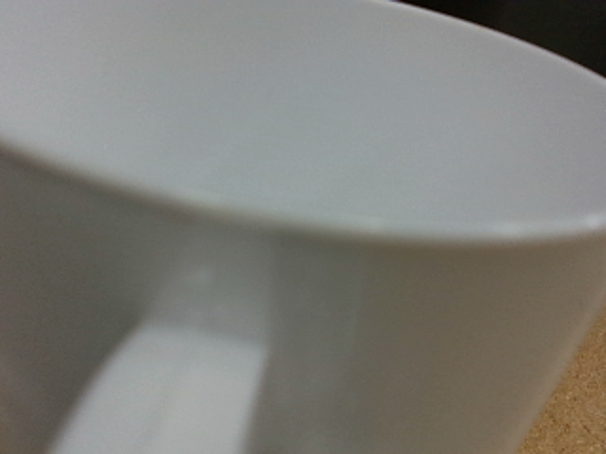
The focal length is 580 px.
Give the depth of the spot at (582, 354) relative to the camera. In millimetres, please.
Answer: 353 mm.
